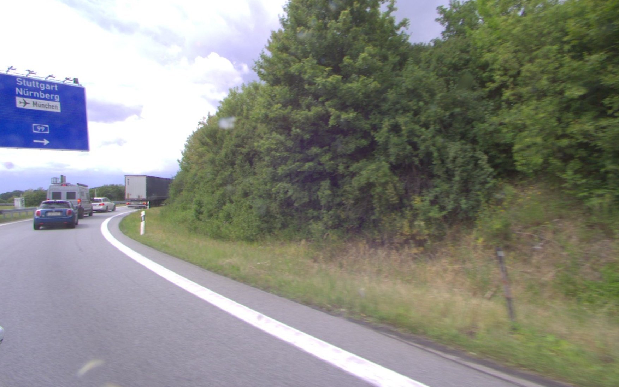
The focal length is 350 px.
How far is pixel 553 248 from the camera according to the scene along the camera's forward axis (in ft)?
22.8

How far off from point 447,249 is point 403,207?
6.04 feet

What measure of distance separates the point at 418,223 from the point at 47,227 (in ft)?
63.6

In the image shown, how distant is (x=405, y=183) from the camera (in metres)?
9.54

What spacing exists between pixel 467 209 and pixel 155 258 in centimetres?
766

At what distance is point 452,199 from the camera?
854 centimetres

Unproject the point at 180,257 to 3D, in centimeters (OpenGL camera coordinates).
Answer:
(-319, -152, -861)

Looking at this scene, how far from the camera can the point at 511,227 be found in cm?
761

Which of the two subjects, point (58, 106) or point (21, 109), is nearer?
point (21, 109)

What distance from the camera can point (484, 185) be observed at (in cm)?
878

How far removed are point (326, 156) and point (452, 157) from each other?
361 centimetres

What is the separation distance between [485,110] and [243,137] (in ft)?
30.4

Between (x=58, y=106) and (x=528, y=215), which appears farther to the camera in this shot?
(x=58, y=106)

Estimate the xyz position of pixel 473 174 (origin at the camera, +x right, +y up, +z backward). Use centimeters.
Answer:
(415, 47, -873)

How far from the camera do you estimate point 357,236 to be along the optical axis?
397 inches

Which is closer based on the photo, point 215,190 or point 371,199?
point 371,199

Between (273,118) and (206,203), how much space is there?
8.74 metres

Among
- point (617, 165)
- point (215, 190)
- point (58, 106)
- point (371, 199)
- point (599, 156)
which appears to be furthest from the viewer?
point (58, 106)

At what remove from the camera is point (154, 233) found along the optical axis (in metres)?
13.1

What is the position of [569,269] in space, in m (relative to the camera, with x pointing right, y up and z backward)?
(4.71, -1.33, -6.27)

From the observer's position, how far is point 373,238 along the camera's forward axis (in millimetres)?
9438

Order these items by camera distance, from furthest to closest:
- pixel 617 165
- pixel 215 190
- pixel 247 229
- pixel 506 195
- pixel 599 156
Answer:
pixel 215 190
pixel 247 229
pixel 506 195
pixel 599 156
pixel 617 165

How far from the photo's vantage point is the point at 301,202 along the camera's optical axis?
1087 cm
